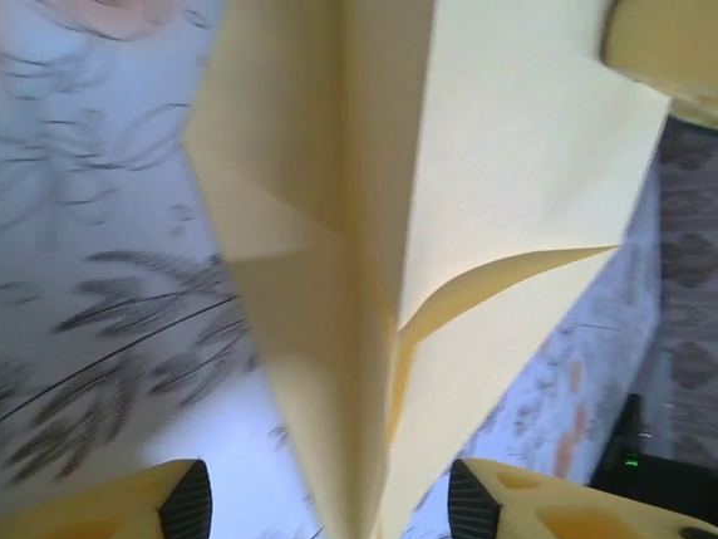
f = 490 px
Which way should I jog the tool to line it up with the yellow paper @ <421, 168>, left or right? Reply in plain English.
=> Looks like right.
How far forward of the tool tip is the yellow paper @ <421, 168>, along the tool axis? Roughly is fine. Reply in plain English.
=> 1 inch more.
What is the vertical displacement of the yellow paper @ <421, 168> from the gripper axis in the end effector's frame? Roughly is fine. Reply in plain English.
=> Should be 2 inches up.
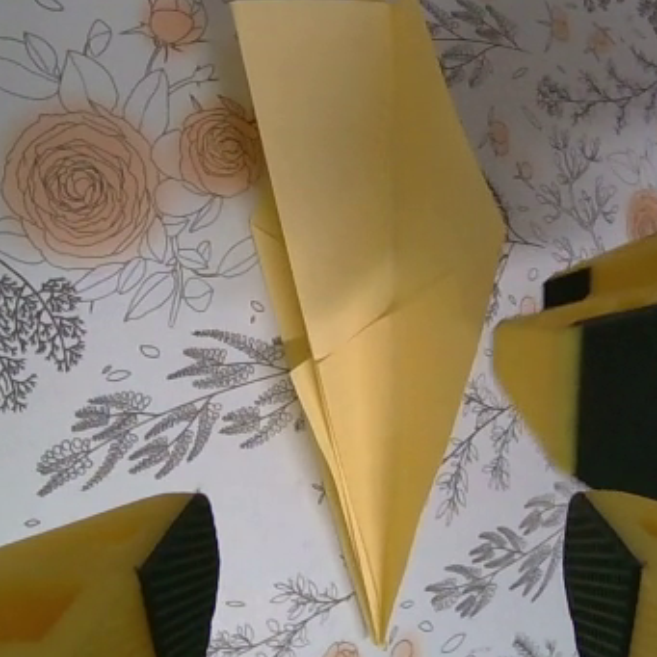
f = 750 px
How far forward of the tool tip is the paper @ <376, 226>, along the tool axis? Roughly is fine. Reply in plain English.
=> 6 inches more.
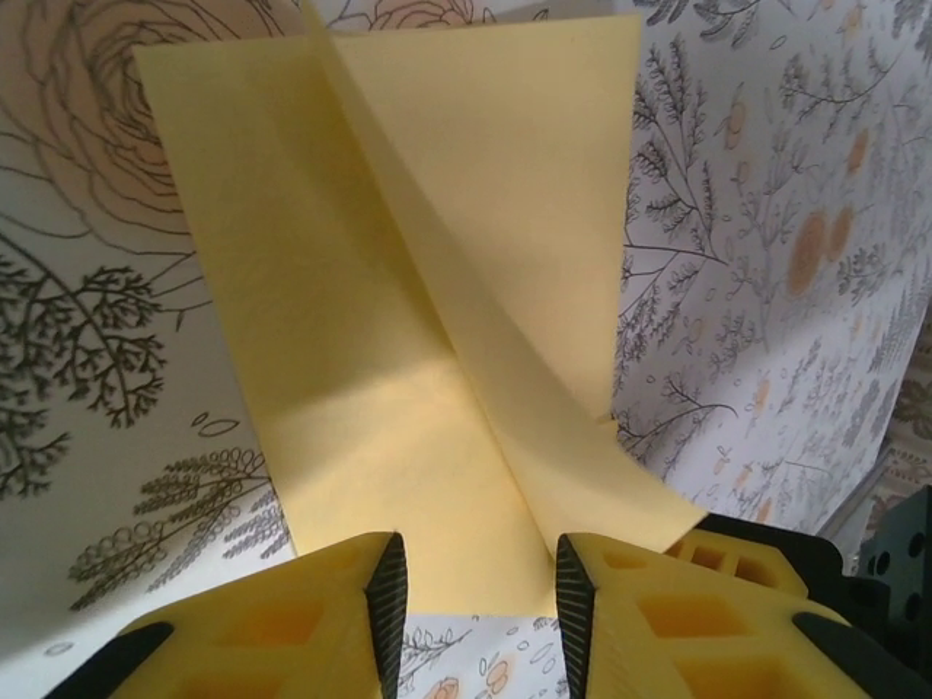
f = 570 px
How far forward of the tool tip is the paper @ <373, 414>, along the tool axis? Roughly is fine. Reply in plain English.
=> 1 inch more.
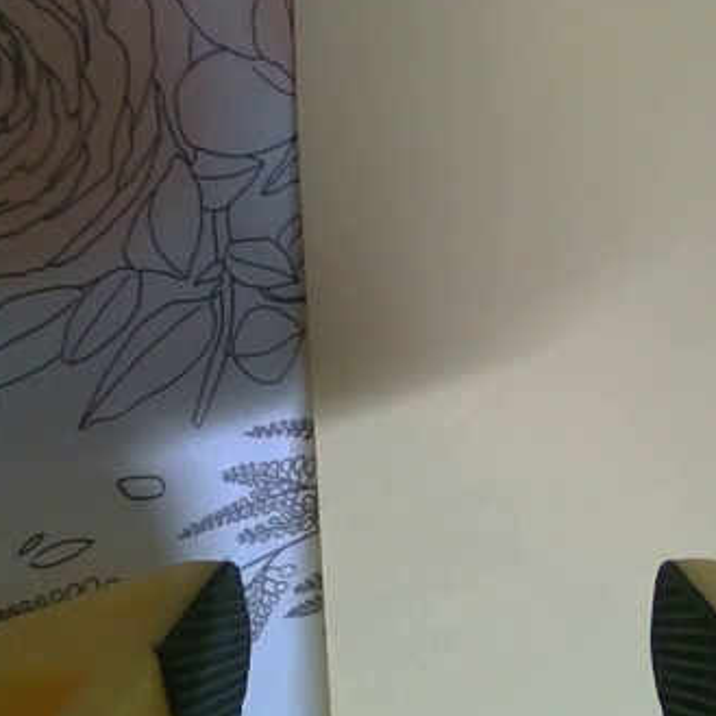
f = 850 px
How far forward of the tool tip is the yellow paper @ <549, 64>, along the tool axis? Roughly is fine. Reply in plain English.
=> 2 inches more.
